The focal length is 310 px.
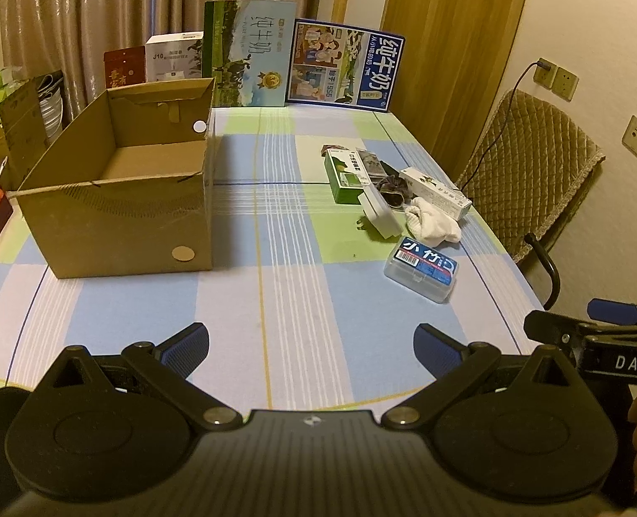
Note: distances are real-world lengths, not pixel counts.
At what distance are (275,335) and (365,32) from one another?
717 mm

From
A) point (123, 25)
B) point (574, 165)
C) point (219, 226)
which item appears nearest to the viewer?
point (219, 226)

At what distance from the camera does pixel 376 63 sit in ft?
2.217

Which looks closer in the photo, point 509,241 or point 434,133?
point 509,241

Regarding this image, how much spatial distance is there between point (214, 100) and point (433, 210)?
567 millimetres

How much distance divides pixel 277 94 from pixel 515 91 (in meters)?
0.753

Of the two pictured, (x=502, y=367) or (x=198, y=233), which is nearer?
(x=502, y=367)

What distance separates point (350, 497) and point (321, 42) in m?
0.810

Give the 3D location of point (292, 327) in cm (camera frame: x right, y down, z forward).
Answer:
(-2.6, 7.0, 31.2)

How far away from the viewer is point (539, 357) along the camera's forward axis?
74mm

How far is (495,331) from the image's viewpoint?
0.339 metres

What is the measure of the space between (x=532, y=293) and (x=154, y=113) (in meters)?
0.706

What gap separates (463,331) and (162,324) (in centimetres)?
33.4

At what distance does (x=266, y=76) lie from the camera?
25.15 inches

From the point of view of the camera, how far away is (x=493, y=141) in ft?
2.891

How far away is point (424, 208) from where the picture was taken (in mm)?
413

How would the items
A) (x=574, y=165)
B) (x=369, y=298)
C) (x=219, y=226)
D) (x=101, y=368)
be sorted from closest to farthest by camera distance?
1. (x=101, y=368)
2. (x=369, y=298)
3. (x=219, y=226)
4. (x=574, y=165)

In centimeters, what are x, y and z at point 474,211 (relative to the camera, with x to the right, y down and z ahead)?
(28.9, -8.5, 52.2)

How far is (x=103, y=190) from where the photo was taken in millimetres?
231

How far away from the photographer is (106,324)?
268 mm

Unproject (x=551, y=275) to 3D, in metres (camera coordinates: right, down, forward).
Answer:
(0.454, 0.036, 0.484)

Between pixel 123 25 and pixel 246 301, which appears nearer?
pixel 246 301

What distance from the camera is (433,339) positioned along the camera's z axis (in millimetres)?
113
